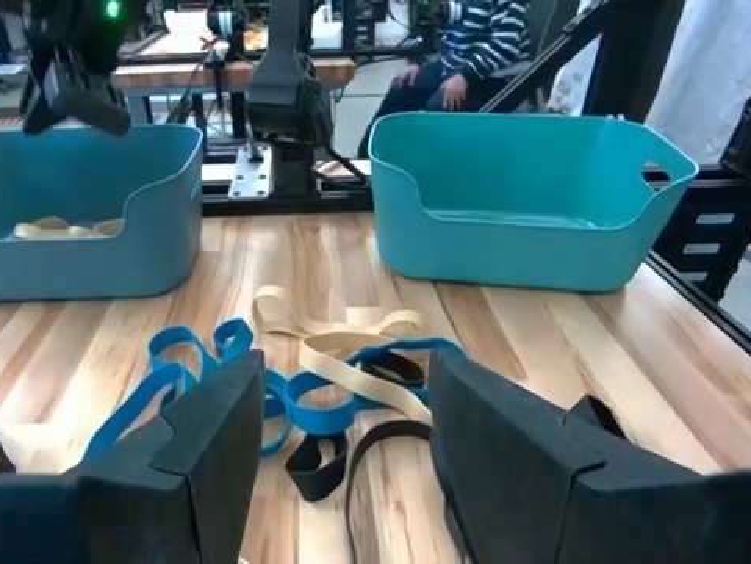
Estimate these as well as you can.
the teal basket near (517, 204) width (cm): 25.1
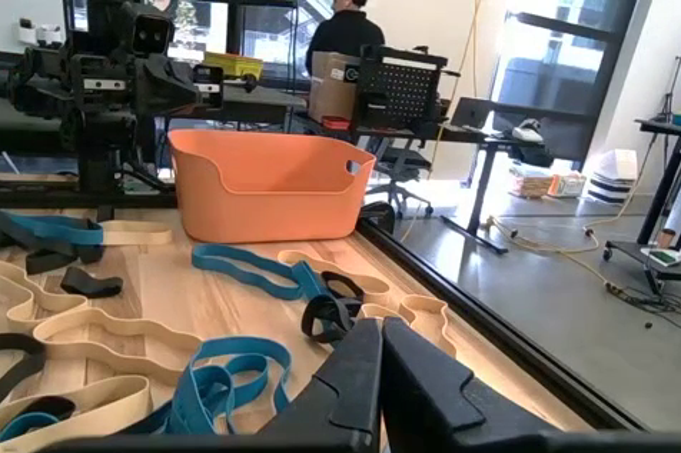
the orange basket width (cm): 24.8
